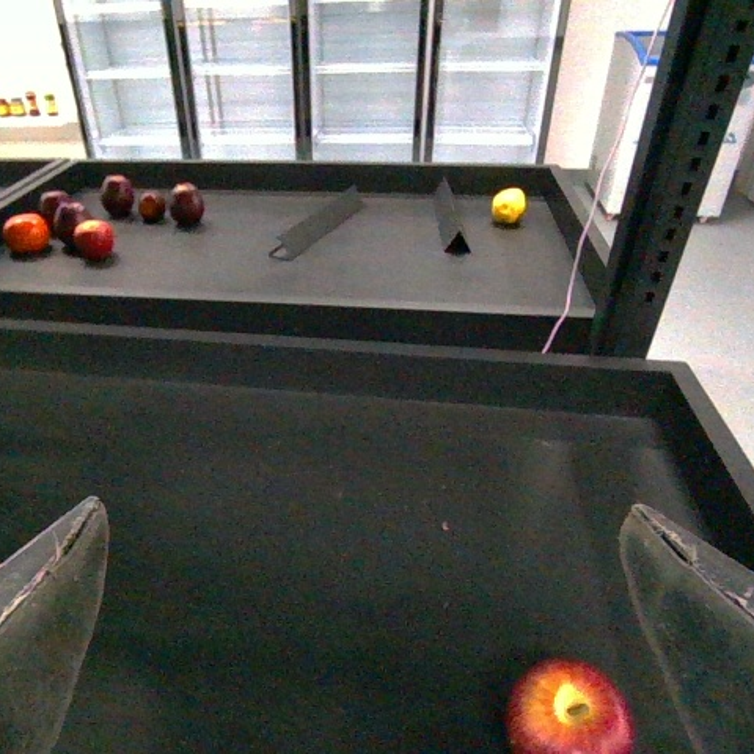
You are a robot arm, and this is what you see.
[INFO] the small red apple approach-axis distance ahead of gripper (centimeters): 17.2
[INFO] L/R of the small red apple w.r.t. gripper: right
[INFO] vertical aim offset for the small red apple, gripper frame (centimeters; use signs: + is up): -32.3
